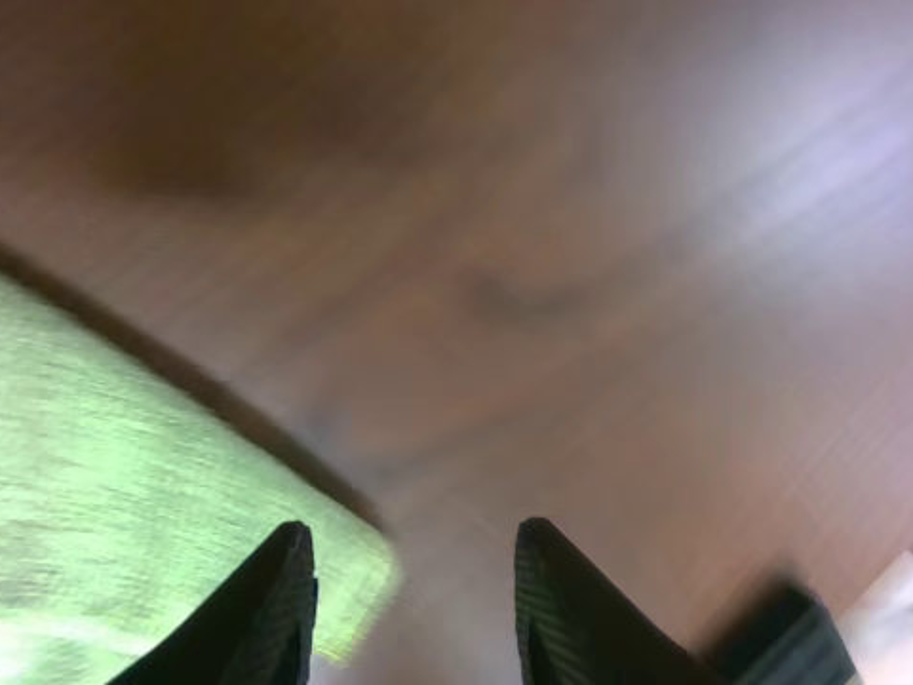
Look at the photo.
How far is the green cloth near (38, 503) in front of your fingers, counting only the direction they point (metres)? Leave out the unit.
0.056
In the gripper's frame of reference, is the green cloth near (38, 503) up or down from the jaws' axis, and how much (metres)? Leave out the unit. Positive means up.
-0.035
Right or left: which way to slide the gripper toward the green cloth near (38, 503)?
left
